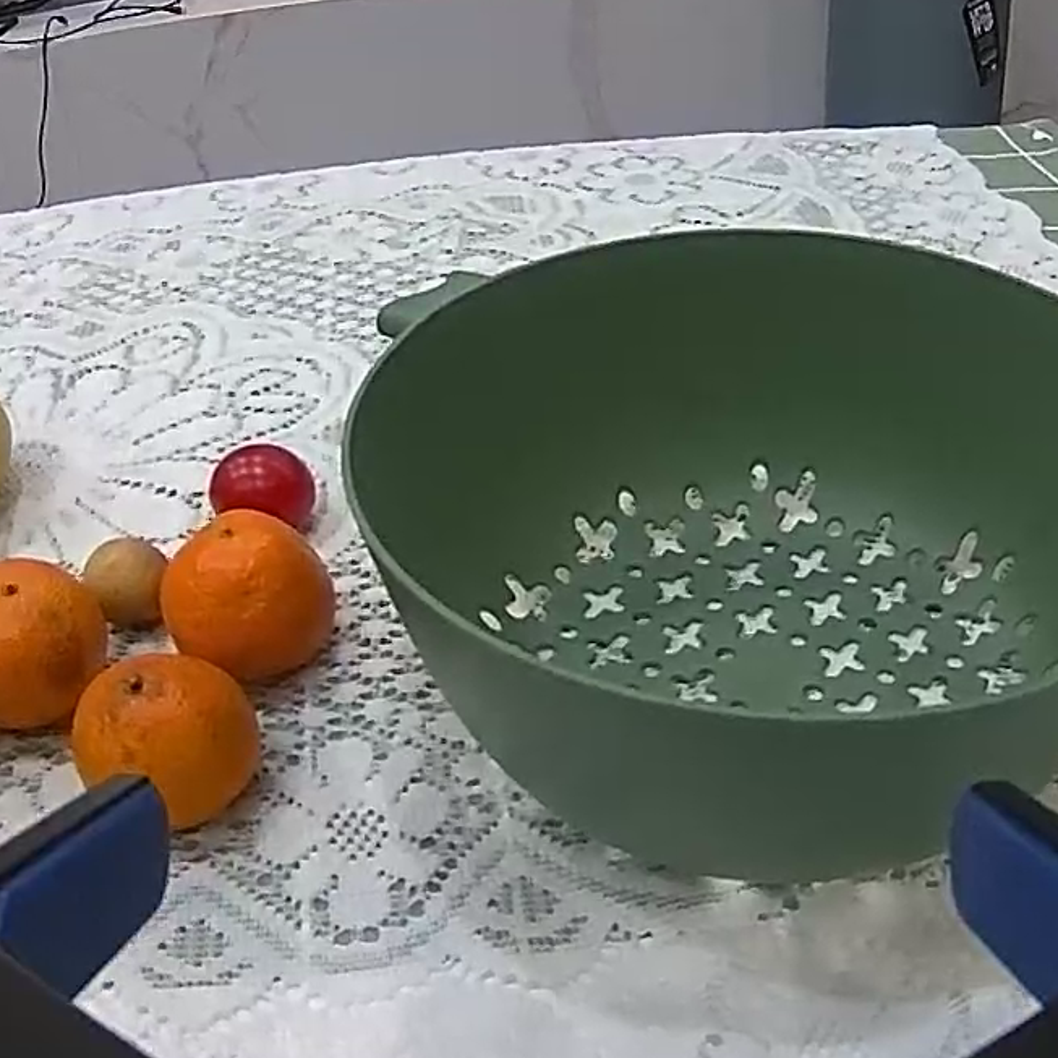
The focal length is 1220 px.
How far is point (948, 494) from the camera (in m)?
0.339
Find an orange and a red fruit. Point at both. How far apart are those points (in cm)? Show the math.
Orange: at (18, 635), depth ~ 28.4 cm
Red fruit: at (261, 473), depth ~ 35.7 cm
Gap across the image ~ 6.3 cm
Depth gap = 35.7 - 28.4 = 7.3 cm
Straight-line distance = sqrt(gap across the image**2 + depth gap**2) = sqrt(6.3**2 + 7.3**2) = 9.6 cm
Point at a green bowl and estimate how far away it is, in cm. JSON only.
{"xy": [765, 540], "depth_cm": 35.5}
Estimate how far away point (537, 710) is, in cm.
20.7
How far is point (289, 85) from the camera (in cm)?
155.9
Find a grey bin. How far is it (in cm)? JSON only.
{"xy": [919, 5], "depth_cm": 138.6}
